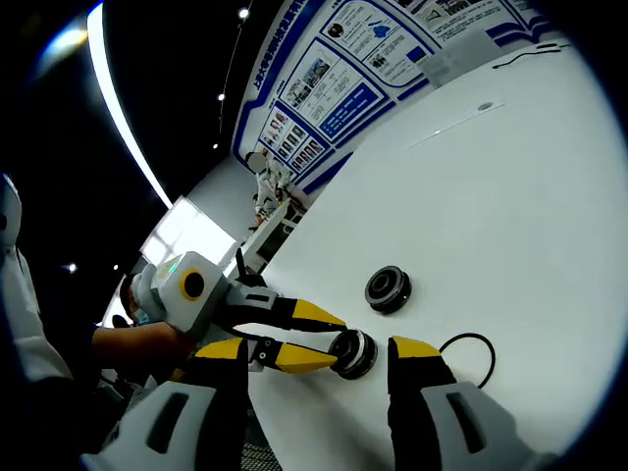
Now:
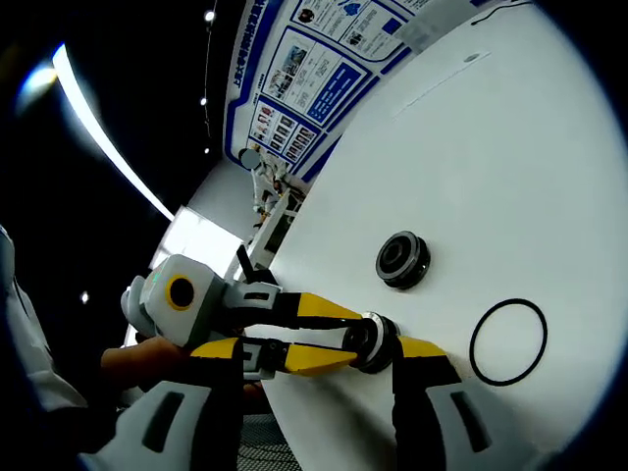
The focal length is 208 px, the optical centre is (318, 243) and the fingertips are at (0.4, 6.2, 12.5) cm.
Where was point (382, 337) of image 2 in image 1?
[363, 349]
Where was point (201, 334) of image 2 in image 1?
[203, 324]
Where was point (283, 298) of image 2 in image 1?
[280, 302]
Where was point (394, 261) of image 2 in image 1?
[381, 290]
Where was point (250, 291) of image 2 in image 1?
[252, 293]
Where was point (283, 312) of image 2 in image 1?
[278, 313]
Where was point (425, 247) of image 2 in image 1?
[408, 282]
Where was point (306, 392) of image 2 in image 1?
[288, 389]
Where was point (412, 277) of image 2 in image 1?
[393, 305]
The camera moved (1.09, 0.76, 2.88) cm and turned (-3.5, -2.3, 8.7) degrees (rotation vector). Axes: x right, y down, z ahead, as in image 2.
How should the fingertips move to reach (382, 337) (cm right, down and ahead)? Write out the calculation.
In image 1: (363, 349)
Lens distortion: too large to triangulate
Depth ≈ 11.5 cm
Right of the camera ≈ 4.0 cm
Down from the camera ≈ 5.8 cm
From the fingertips = (right, down, depth) − fingertips = (4.0, 5.8, 11.5) − (0.4, 6.2, 12.5) = (3.6, -0.4, -1.0) cm
Would the fingertips close on that exact spot? maybe
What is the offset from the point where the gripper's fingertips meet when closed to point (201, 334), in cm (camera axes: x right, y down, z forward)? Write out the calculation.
In image 1: (203, 324)
Lens distortion: too large to triangulate
Depth ≈ 14.1 cm
Right of the camera ≈ -9.7 cm
Down from the camera ≈ 7.5 cm
From the fingertips = (right, down, depth) − fingertips = (-9.7, 7.5, 14.1) − (0.4, 6.2, 12.5) = (-10.1, 1.3, 1.6) cm
Would the fingertips close on that exact spot? no
